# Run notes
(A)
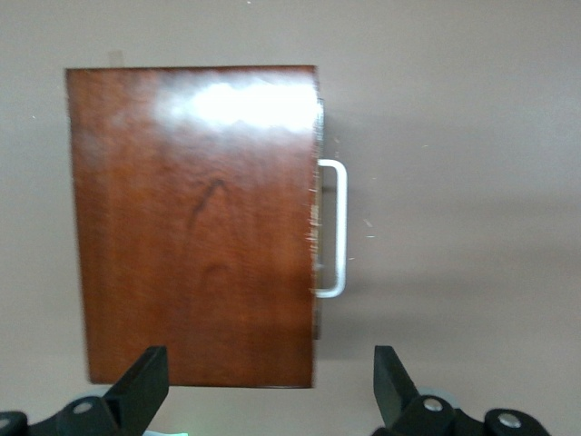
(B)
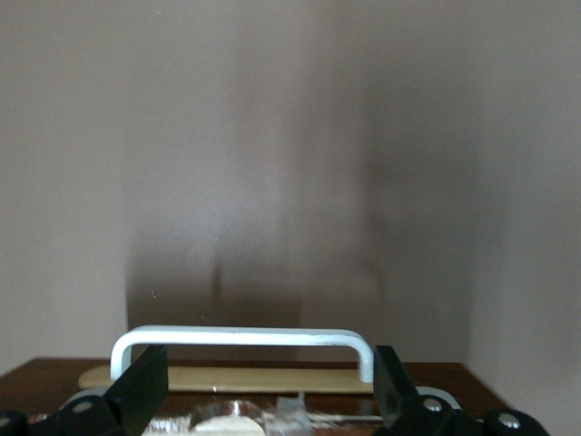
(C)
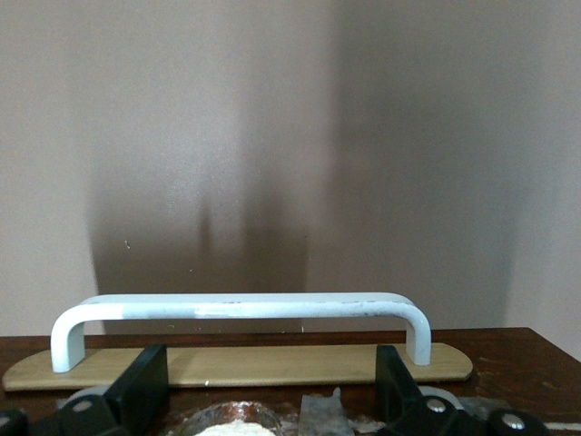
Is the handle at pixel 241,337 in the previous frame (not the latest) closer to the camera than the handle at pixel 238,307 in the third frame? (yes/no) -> no
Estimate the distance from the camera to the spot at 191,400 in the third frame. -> roughly 14.7 cm
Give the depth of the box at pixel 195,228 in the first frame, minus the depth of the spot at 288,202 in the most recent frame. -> 8.5 cm
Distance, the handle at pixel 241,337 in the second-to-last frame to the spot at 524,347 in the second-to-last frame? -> roughly 32.2 cm
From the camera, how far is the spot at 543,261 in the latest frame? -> roughly 30.4 cm
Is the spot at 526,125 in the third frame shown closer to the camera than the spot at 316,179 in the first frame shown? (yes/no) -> yes
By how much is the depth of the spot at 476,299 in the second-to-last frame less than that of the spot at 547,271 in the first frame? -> 21.0 cm
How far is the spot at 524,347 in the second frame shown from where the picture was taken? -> roughly 36.3 cm
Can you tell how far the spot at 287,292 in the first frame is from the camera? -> roughly 37.5 cm
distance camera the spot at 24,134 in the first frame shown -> roughly 57.8 cm
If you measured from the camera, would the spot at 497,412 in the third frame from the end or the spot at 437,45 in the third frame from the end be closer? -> the spot at 497,412 in the third frame from the end
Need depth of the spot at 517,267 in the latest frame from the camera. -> roughly 30.5 cm
